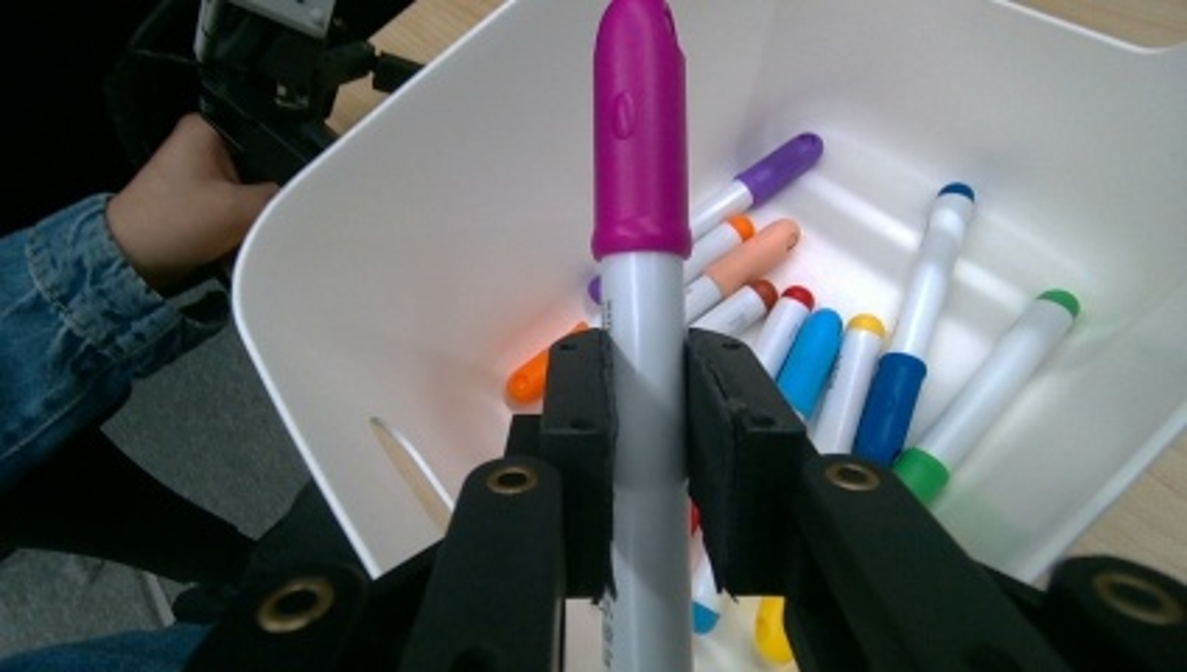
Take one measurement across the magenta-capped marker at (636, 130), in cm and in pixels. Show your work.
Actual size ≈ 1.4 cm
Endpoints: (594, 130), (684, 130)
Size in pixels = 684 − 594 = 90 px
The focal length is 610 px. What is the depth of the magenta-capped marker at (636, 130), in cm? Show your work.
Depth = focal length × actual size ÷ size in pixels = 610 × 1.4 ÷ 90 = 9.5 cm
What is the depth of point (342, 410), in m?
0.163
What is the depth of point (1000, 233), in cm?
25.2
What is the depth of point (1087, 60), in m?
0.198
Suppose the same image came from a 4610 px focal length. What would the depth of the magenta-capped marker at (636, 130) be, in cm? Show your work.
Depth = focal length × actual size ÷ size in pixels = 4610 × 1.4 ÷ 90 = 71.7 cm
